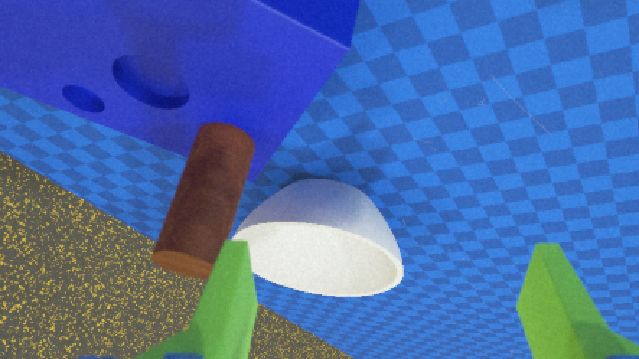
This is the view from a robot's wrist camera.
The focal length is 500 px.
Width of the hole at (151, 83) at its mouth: 0.03 meters
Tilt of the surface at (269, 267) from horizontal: 73°
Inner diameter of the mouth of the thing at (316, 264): 0.10 meters
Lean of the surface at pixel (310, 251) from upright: 31°
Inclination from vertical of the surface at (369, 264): 27°
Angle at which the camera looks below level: 32°
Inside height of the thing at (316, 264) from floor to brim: 0.04 meters
